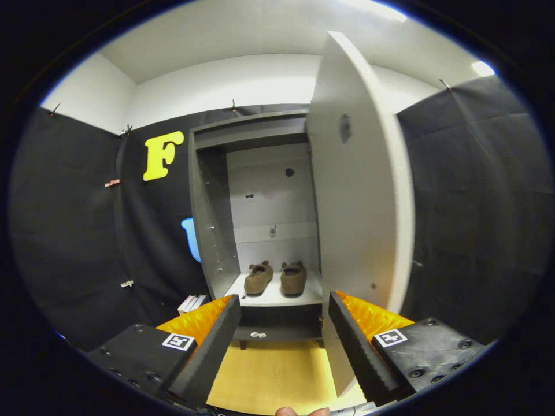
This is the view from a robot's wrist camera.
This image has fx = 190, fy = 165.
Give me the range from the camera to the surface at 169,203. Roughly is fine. 92 cm
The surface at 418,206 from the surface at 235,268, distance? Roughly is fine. 106 cm
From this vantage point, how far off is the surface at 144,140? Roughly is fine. 92 cm
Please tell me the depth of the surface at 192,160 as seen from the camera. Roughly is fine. 45 cm
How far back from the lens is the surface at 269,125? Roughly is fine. 44 cm
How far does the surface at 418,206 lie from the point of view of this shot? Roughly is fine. 90 cm
